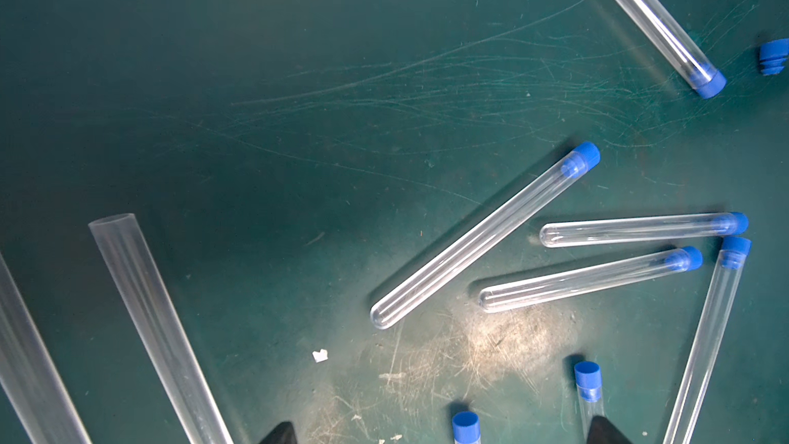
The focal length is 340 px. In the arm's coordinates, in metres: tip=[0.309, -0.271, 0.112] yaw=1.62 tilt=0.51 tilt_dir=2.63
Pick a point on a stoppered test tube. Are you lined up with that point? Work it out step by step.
Stoppered test tube: at (735, 248)
Spot straight below the gripper: (393, 311)
Offset right in the picture ≈ 0.243 m
Offset up in the picture ≈ 0.024 m
Picture right, in the arm's axes = (cos(yaw), sin(yaw)) = (cos(1.62), sin(1.62)) = (-0.049, 0.999)
Picture up, in the arm's axes = (-sin(yaw), cos(yaw)) = (-0.999, -0.049)
Move = offset right × picture right + offset up × picture up = 0.243 × (-0.049, 0.999) + 0.024 × (-0.999, -0.049) = (-0.036, 0.242) m
New position = tip + move = (0.309, -0.271) + (-0.036, 0.242) = (0.273, -0.029) m
Distance to move = √((-0.036)² + 0.242²) = 0.245 m
Lined up (within 0.02 m)? 0.245 ≥ 0.02, so no
